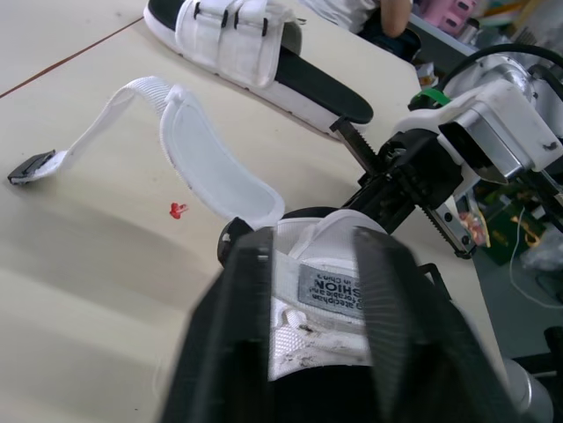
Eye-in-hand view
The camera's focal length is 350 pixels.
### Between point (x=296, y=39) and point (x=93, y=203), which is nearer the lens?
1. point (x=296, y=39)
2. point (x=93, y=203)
2. point (x=93, y=203)

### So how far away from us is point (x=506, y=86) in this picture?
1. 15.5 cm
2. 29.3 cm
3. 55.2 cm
1. 15.5 cm

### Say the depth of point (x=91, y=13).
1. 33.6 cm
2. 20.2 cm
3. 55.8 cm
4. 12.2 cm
1. 33.6 cm

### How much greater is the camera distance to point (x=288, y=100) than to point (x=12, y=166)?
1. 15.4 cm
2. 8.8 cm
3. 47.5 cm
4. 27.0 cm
1. 15.4 cm

